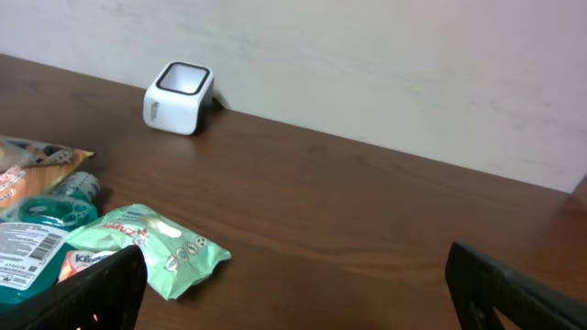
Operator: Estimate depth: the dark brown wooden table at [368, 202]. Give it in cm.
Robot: 43.0
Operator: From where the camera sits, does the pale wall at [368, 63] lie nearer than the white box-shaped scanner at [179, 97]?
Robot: No
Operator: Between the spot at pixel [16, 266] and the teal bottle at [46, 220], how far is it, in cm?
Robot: 4.6
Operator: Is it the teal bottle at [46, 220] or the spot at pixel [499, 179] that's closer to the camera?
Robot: teal bottle at [46, 220]
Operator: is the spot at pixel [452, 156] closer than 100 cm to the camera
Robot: Yes
